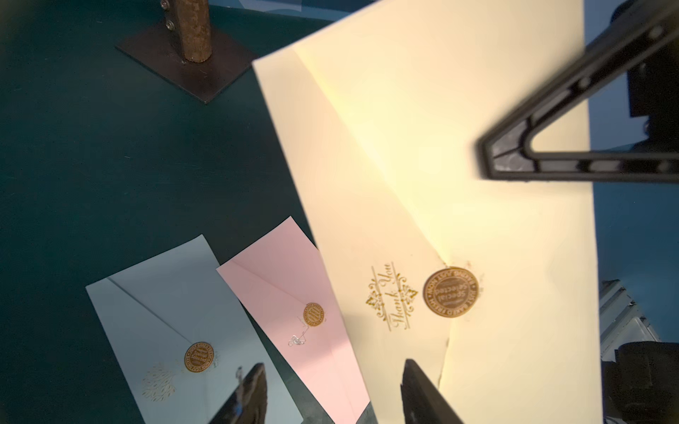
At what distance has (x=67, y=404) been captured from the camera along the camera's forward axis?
0.195m

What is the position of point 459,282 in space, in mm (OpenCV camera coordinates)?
(62, 24, 117)

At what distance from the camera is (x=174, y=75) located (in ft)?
1.092

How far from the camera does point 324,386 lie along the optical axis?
0.846 ft

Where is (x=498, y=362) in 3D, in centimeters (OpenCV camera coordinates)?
(8.9, 6.6, 12.8)

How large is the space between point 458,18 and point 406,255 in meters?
0.088

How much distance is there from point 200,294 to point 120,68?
30.8cm

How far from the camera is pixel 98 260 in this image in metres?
0.236

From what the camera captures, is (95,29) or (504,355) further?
(95,29)

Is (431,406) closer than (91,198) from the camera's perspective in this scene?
Yes

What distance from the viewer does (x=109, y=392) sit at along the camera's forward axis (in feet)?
0.674

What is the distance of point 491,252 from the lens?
0.111m

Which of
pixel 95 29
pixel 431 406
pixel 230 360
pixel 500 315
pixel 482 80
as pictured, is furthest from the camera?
pixel 95 29

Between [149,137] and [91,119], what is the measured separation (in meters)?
0.061

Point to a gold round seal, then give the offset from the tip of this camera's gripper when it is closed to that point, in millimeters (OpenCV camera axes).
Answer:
(450,292), offset (57, -22, 23)

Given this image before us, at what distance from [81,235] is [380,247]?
0.995 ft

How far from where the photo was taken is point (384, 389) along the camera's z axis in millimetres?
132

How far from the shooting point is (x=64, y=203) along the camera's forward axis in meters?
0.244
